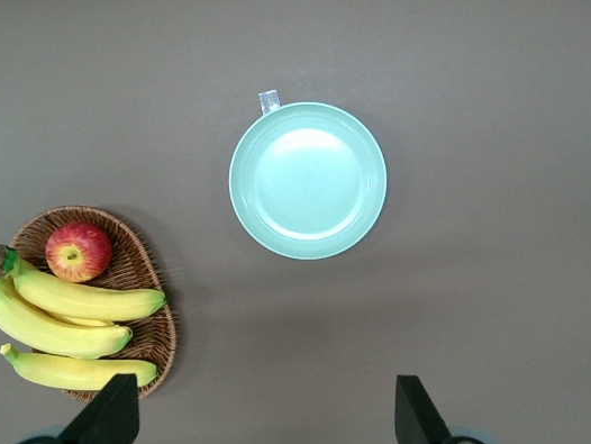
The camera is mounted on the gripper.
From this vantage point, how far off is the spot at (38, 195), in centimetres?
It's 59.2 cm away.
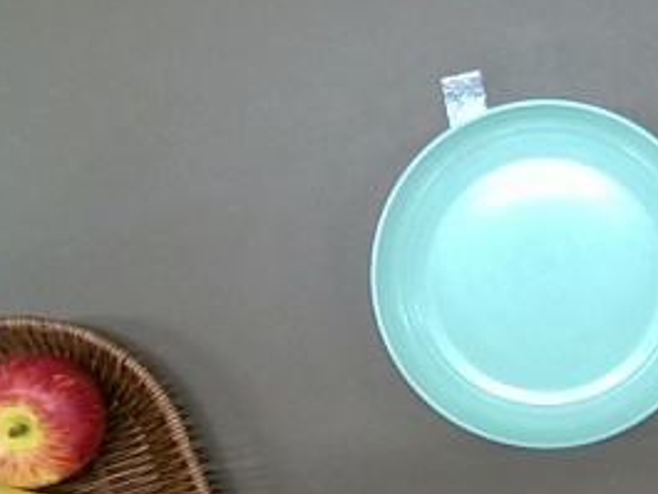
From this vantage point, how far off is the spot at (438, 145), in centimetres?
It's 54.6 cm away.
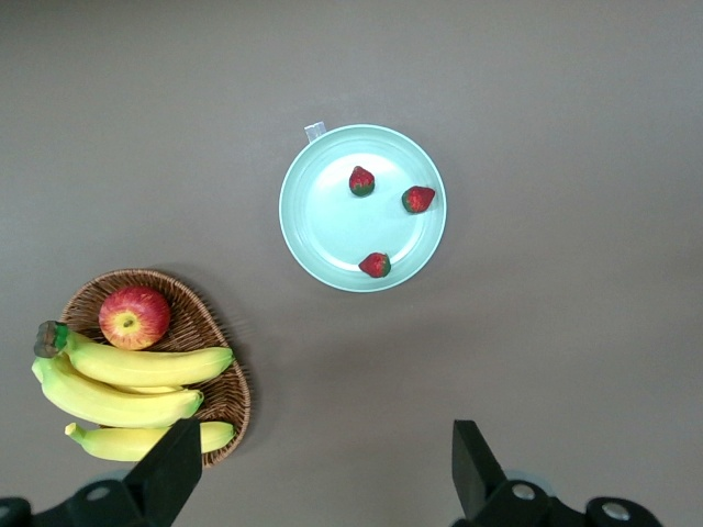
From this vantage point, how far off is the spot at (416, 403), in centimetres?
It's 56.5 cm away.
